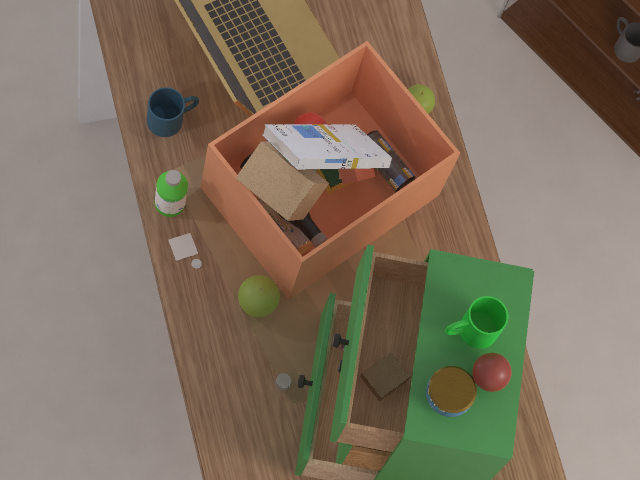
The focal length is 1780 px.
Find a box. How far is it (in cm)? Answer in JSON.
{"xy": [385, 376], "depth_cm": 322.9}
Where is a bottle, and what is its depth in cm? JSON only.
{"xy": [171, 193], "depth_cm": 353.0}
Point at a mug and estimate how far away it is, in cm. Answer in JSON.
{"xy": [167, 111], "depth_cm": 370.5}
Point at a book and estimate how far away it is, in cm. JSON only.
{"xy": [326, 146], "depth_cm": 344.0}
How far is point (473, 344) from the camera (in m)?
3.134
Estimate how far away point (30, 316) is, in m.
4.295
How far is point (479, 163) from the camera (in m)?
4.598
